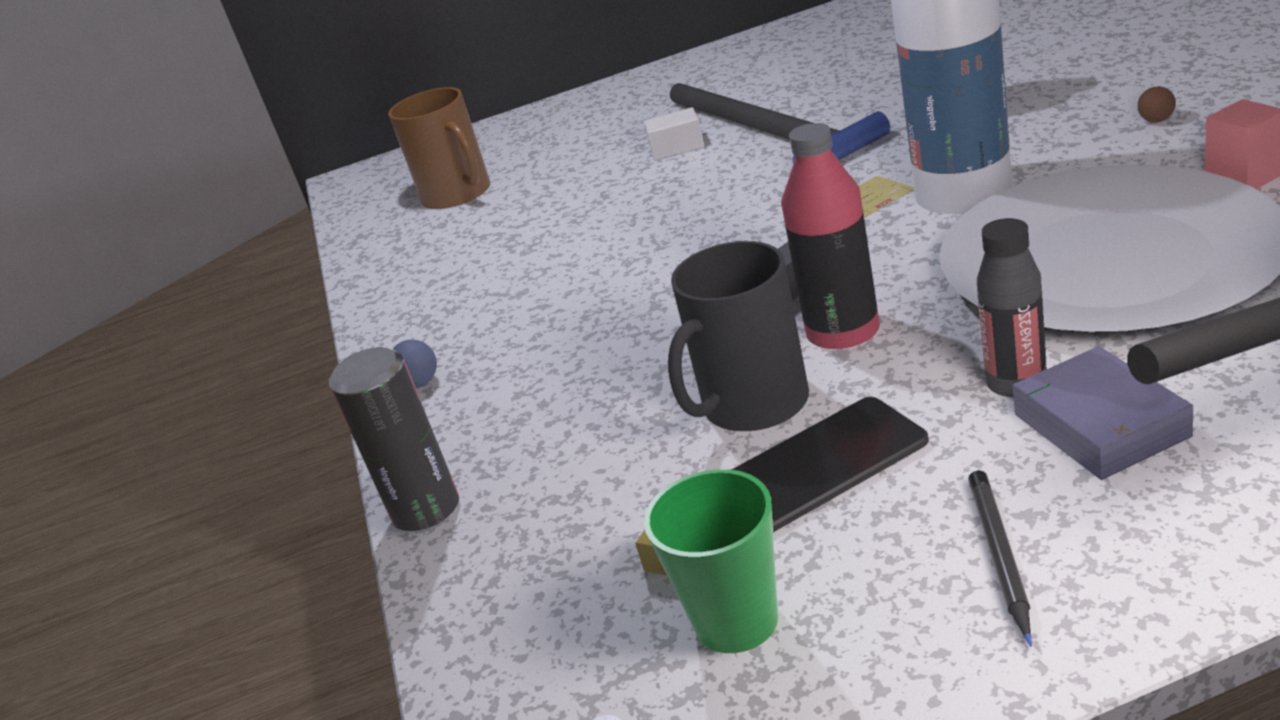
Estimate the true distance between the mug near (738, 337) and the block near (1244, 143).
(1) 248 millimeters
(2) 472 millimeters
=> (2)
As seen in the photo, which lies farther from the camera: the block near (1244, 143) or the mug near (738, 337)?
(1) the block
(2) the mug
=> (1)
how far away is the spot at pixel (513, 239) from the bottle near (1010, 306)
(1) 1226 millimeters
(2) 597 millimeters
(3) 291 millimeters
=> (2)
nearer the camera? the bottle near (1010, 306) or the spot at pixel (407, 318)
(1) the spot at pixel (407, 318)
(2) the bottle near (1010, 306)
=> (2)
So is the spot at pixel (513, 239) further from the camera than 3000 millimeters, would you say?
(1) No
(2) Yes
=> (1)
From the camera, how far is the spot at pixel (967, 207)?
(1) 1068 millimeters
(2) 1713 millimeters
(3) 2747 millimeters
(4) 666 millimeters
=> (1)
